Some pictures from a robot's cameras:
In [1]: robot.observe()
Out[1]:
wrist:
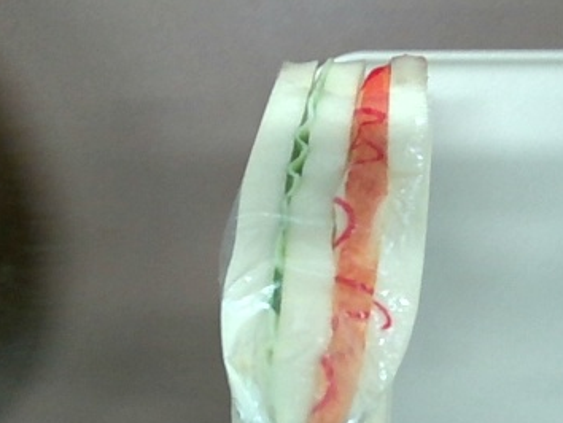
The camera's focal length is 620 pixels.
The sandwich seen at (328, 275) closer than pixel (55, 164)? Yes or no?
yes

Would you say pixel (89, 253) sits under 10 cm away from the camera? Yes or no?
no

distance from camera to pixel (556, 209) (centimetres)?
28.6

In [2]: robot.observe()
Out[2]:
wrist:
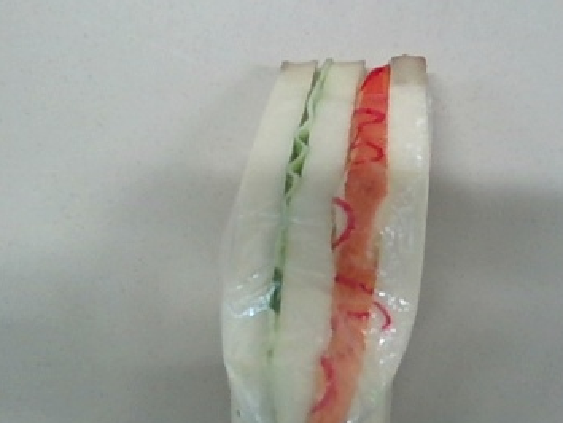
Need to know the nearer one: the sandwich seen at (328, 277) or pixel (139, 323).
sandwich seen at (328, 277)

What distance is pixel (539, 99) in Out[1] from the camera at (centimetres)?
27.5

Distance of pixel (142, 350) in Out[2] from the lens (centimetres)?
23.6

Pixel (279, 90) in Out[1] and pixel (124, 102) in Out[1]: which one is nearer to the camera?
pixel (279, 90) in Out[1]

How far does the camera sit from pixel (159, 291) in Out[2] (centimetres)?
23.1

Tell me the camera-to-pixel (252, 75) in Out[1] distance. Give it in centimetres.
29.1

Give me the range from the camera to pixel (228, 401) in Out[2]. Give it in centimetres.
23.8

